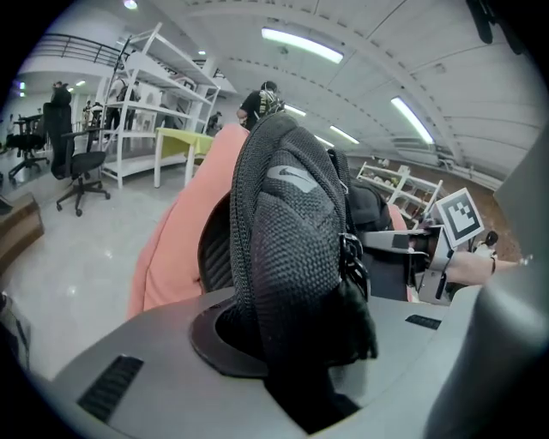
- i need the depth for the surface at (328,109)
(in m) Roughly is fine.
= 3.29
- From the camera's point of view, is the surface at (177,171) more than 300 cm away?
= no
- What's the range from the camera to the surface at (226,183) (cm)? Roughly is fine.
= 21
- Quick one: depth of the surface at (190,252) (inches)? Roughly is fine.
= 6
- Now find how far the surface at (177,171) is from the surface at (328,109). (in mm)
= 4554
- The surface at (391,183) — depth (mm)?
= 2971
